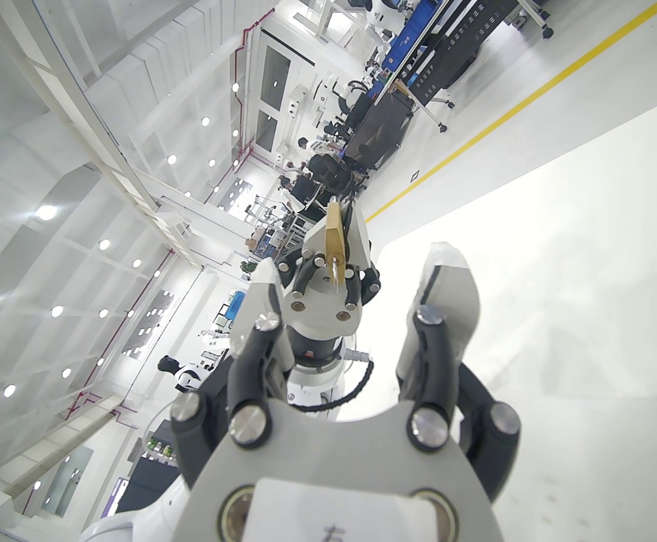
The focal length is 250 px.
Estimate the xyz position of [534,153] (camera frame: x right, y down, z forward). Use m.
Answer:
(1.078, -0.538, 1.271)

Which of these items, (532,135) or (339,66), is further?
(339,66)

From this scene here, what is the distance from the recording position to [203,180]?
19.209 ft

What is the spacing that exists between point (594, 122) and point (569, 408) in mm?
1459

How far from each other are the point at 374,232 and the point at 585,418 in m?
2.764

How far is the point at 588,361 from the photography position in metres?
0.205

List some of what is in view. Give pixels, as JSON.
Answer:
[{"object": "padlock", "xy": [332, 234]}, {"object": "small silver key", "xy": [335, 273]}]

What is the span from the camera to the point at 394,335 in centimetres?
47.7

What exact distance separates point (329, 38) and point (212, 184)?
3959 millimetres

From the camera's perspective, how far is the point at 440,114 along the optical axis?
280.4 centimetres

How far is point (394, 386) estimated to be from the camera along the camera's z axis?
408 millimetres

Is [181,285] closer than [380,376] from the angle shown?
No

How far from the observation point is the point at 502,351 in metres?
0.280

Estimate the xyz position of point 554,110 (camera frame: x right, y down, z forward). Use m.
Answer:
(1.212, -0.790, 1.273)

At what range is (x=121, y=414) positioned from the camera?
193.06 inches

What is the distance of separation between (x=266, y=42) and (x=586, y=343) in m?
6.703

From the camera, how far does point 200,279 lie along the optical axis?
584.3 centimetres
